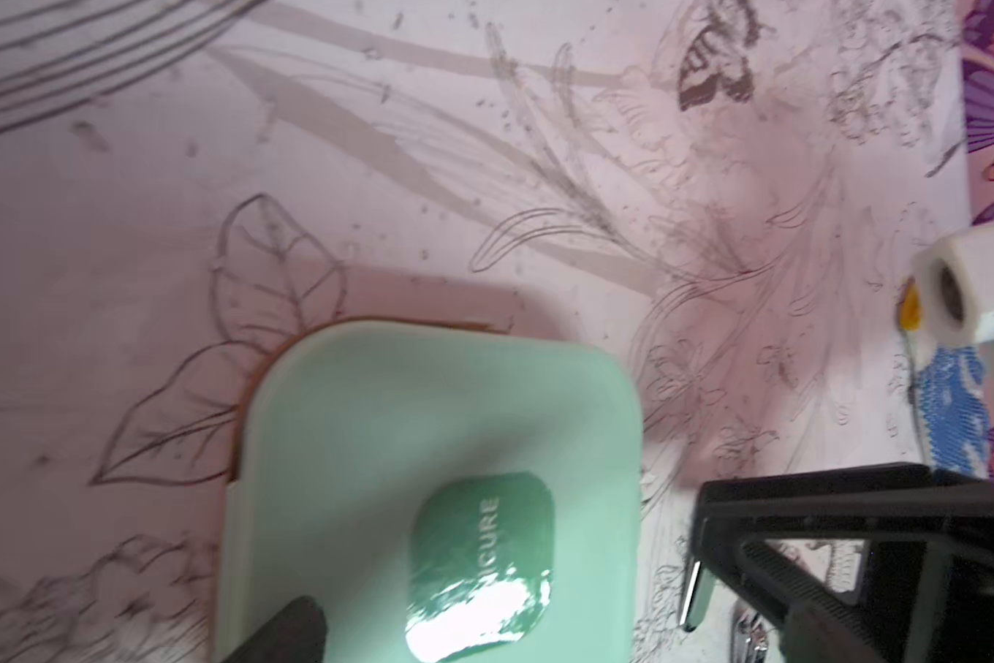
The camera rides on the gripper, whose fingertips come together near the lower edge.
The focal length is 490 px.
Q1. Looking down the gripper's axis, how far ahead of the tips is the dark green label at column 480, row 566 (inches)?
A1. 0.9 inches

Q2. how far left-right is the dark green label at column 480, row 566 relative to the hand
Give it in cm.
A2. Left 1.9 centimetres

